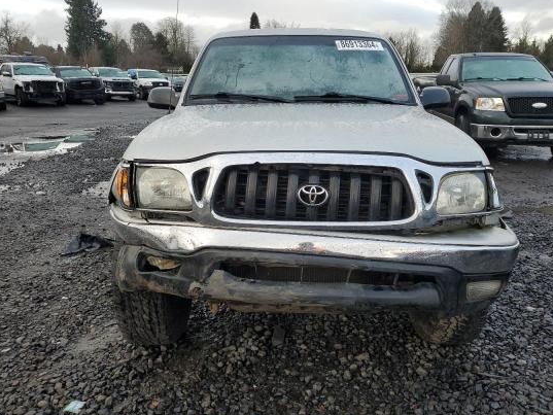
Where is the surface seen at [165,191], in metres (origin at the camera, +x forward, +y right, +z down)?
(2.33, -0.51, -0.08)

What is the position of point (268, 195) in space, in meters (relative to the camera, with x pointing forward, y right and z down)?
(2.20, -0.04, -0.05)

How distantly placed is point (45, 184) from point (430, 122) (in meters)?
5.68

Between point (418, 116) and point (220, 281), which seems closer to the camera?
point (220, 281)

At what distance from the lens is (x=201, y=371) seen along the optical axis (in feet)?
8.34

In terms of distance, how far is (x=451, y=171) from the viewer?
2.26 m

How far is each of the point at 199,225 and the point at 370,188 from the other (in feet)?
2.51

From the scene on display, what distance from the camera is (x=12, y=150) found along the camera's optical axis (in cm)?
1002

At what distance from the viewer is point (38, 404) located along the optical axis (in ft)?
7.56

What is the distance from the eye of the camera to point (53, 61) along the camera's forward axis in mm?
63766

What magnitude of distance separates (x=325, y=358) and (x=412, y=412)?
0.55 m

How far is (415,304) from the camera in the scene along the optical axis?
2086 millimetres

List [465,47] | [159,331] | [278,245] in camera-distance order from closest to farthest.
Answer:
1. [278,245]
2. [159,331]
3. [465,47]

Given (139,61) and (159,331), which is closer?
(159,331)

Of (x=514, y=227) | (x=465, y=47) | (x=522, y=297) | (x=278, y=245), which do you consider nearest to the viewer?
(x=278, y=245)

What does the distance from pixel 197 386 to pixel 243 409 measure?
0.91 ft

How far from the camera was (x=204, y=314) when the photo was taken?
10.4ft

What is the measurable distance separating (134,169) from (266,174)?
0.65 metres

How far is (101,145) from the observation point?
34.9 ft

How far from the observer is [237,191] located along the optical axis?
224 cm

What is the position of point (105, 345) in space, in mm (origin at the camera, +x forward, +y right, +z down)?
(2819, -947, 765)

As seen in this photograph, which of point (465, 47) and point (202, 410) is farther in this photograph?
point (465, 47)

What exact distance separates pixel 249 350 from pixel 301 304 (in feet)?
2.54
